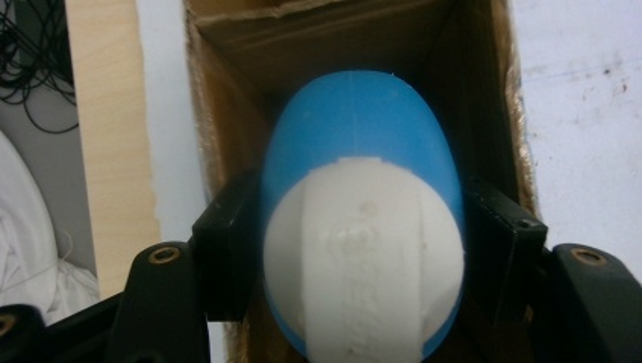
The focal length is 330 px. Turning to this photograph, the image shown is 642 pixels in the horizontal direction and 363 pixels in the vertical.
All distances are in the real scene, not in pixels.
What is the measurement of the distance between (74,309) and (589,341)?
4.288 feet

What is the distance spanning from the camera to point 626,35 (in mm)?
242

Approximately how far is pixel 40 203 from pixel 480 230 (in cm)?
140.7

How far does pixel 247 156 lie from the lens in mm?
135

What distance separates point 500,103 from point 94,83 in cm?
36.3

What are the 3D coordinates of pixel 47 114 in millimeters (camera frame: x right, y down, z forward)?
(-930, -230, 1106)

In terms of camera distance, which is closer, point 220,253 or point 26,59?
point 220,253

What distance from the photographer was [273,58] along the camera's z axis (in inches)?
5.29

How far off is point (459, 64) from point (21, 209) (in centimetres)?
140.7

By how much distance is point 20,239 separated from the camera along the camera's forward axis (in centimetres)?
104.6

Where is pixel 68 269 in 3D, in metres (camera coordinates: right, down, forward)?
(-0.805, 0.281, 1.038)

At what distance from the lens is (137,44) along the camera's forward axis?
313 millimetres

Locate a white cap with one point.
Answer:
(364, 227)

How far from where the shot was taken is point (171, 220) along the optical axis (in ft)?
0.968

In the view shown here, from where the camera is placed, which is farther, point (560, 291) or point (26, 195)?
point (26, 195)

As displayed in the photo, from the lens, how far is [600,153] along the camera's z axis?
24.1cm

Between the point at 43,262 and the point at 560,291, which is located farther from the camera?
the point at 43,262

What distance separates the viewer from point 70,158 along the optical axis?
109.0 cm
